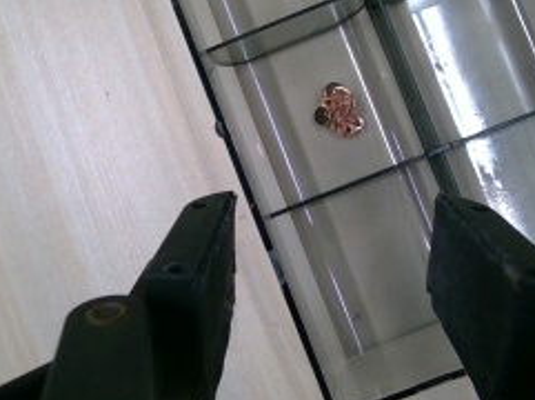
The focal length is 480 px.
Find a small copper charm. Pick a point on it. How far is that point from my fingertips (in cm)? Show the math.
Where the fingertips would meet: at (323, 221), depth ~ 11.2 cm
Small copper charm: at (338, 110), depth ~ 18.3 cm
Forward = object depth - fingertip depth = 18.3 - 11.2 = 7.1 cm
Right of the fingertips ~ 1.1 cm
Down from the fingertips ~ -3.8 cm
Total distance = sqrt(forward**2 + right**2 + down**2) = sqrt(7.1**2 + 1.1**2 + (-3.8)**2) = 8.1 cm
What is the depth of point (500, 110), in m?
0.181
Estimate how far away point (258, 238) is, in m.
0.186
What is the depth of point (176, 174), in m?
0.188
